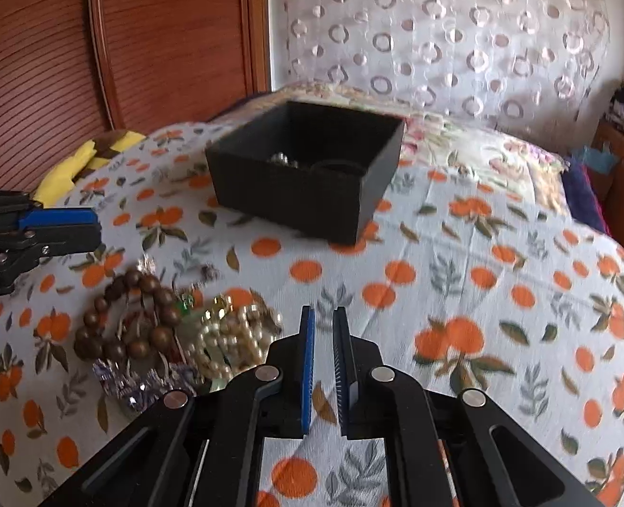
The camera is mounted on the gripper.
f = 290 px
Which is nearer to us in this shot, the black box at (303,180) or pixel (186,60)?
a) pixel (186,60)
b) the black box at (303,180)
b

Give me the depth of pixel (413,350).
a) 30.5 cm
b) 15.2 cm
b

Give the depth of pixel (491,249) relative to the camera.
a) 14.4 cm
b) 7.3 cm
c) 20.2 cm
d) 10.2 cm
c

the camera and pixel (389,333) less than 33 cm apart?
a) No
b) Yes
b

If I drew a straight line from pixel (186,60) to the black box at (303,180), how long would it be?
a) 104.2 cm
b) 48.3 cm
a

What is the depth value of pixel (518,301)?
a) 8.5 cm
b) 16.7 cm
b

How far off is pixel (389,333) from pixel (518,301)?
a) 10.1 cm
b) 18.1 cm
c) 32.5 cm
a

